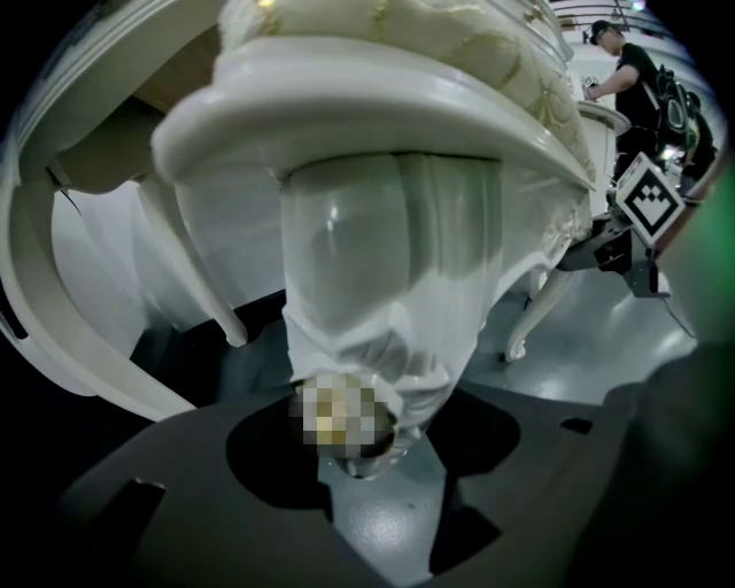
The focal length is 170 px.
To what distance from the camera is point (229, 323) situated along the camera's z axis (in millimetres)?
435

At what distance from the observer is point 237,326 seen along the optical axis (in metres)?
0.46

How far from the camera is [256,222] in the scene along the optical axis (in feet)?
1.33

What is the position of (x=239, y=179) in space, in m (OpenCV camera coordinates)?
(-0.325, -0.284, 0.327)

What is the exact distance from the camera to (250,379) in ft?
1.32

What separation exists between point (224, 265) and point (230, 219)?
137mm

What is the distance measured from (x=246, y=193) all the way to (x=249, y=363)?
0.48 m

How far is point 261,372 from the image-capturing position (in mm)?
421

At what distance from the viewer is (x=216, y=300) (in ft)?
1.28

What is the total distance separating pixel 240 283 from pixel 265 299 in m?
0.10

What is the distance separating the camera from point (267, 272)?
49.0 centimetres

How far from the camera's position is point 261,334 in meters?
0.52

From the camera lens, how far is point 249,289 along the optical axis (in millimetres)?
491

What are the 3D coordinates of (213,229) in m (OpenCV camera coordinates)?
(-0.421, -0.173, 0.357)

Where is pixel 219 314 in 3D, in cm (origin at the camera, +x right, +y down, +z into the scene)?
(-42.9, 6.0, 40.5)
